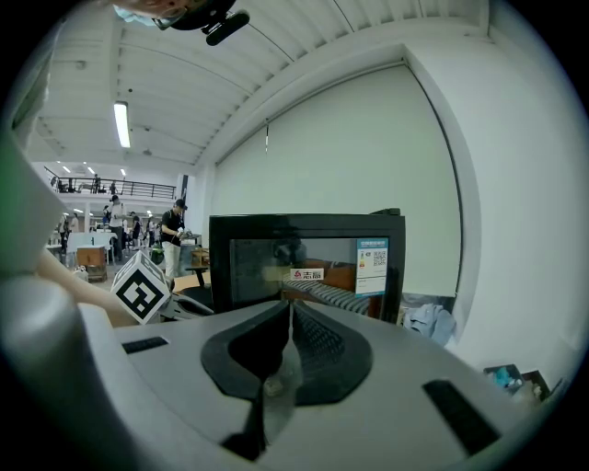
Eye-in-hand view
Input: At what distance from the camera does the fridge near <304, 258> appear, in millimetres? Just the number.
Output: 240
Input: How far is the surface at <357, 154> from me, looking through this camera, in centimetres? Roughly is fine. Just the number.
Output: 94
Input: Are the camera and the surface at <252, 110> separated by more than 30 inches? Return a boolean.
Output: True
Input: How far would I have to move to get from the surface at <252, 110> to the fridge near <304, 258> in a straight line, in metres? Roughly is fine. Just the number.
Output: 2.15
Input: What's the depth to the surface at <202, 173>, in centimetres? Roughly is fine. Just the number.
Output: 275
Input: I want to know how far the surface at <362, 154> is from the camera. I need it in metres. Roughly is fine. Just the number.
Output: 0.92
